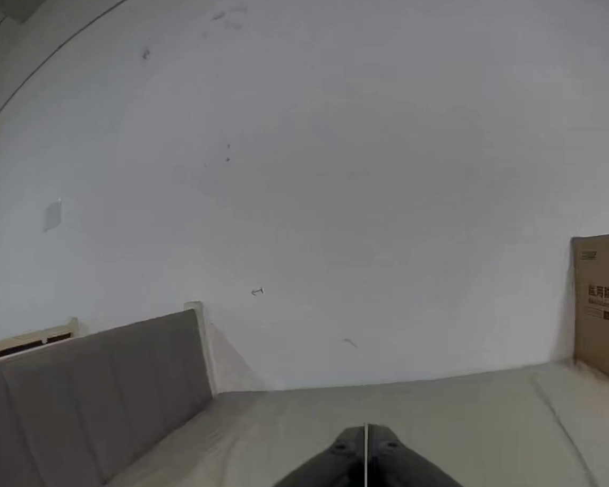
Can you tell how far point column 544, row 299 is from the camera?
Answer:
0.888 meters.
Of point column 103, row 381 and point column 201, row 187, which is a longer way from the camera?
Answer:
Point column 201, row 187.
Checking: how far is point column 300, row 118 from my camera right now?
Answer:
1.178 meters.
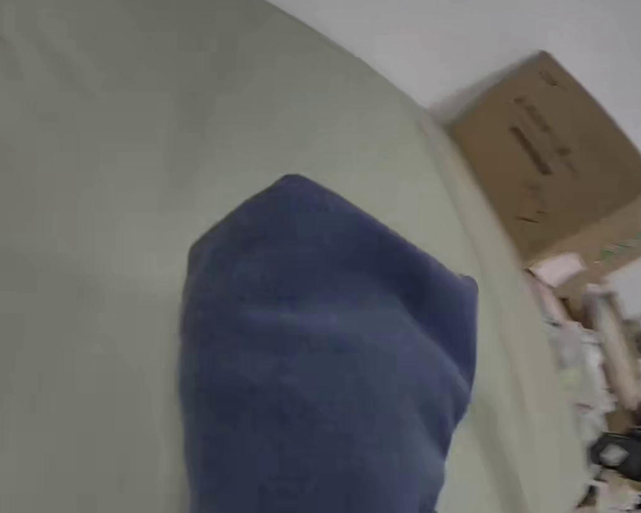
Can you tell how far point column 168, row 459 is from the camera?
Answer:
0.143 meters.
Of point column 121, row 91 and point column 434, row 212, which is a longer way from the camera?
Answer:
Point column 434, row 212.
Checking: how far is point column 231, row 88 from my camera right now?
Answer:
0.377 meters.
